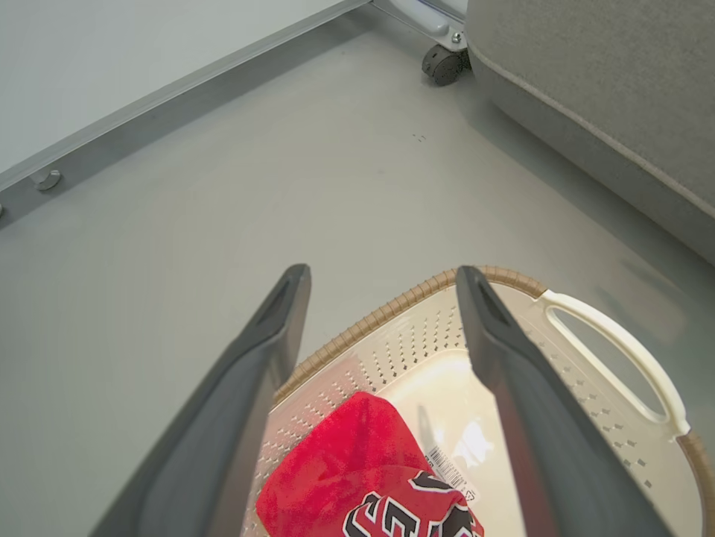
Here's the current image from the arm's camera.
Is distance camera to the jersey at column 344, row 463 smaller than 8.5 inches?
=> no
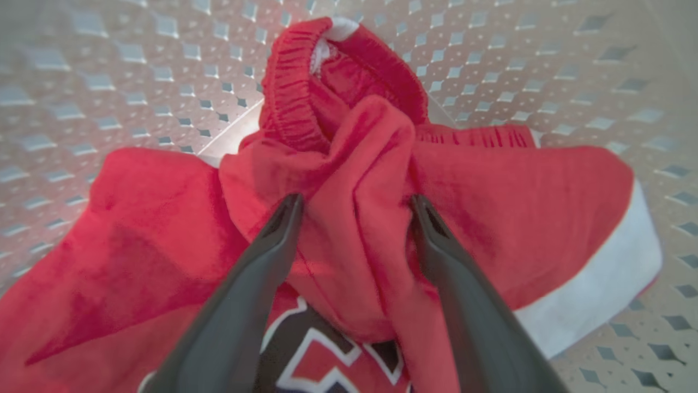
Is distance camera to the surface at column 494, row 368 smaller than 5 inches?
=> yes
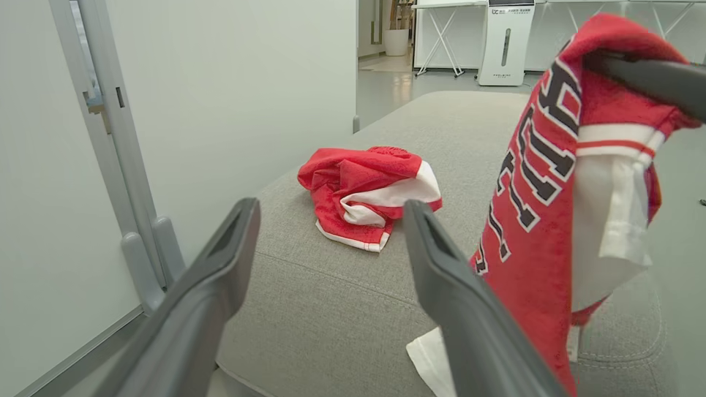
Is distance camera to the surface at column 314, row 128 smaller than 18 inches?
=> no
